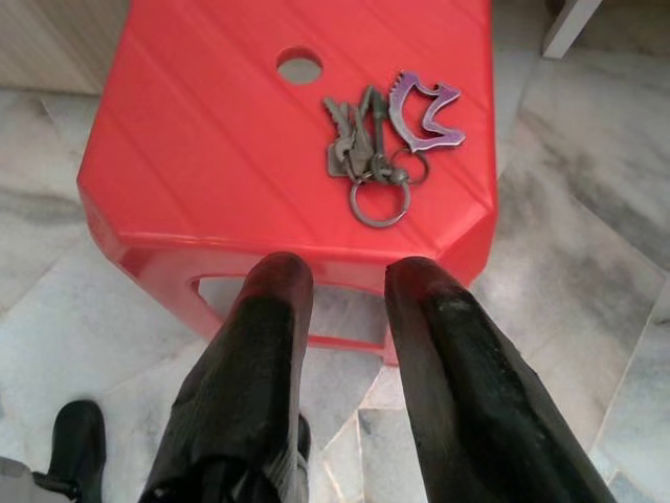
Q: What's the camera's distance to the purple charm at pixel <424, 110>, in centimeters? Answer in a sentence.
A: From the viewpoint of this photo, the purple charm at pixel <424, 110> is 28.0 cm away.
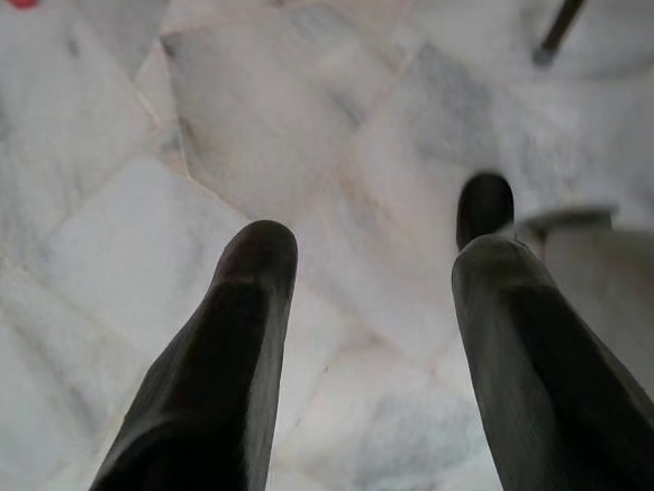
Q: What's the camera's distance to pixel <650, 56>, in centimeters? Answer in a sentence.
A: From the viewpoint of this photo, pixel <650, 56> is 54.2 cm away.
